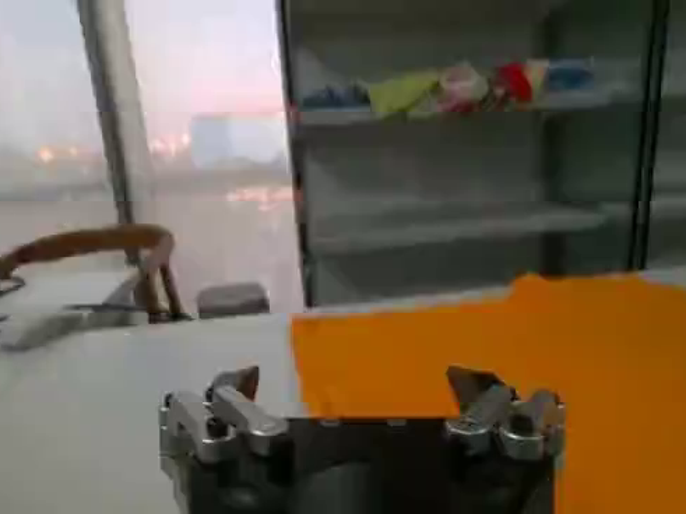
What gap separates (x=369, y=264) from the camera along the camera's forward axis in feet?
5.654

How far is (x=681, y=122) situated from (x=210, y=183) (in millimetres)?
1671

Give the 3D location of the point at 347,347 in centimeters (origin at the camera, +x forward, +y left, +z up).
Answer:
(52.6, -0.4, -10.3)

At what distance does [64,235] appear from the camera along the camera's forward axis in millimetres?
1622

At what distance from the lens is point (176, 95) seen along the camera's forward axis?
1.741 meters

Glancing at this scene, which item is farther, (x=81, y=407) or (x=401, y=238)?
(x=401, y=238)

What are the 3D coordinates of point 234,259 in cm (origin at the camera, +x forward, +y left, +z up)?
(190.8, 45.6, -0.9)

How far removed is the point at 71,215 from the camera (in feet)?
5.957

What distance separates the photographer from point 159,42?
1.689 metres

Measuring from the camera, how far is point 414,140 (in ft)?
5.413

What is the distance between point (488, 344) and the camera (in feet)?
1.678

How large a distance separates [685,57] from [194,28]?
162.0 centimetres

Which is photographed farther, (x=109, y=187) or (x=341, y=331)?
(x=109, y=187)

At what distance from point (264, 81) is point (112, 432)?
158.2cm

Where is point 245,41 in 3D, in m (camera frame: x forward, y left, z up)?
(1.708, 0.366, 0.804)

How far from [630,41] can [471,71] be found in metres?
0.439

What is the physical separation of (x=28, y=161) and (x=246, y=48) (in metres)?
0.957

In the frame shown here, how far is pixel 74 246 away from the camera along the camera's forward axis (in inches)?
64.09

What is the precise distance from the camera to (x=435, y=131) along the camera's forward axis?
5.417 ft

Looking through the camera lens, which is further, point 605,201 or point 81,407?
point 605,201

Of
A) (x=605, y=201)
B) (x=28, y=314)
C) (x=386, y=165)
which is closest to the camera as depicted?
(x=28, y=314)

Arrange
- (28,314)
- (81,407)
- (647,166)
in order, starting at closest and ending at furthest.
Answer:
1. (81,407)
2. (28,314)
3. (647,166)

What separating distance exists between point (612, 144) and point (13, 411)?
154.4 centimetres
